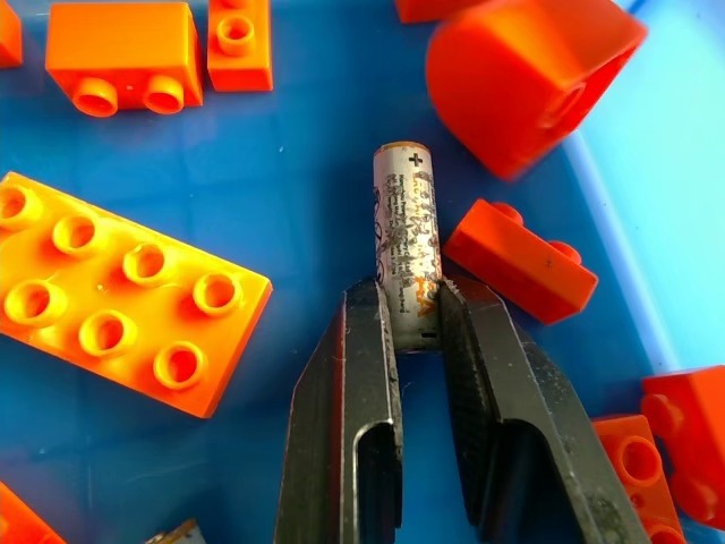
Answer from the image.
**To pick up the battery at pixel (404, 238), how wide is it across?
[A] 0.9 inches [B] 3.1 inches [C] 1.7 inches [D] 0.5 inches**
D

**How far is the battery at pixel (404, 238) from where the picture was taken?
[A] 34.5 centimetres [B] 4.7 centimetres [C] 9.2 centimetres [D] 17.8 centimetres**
C

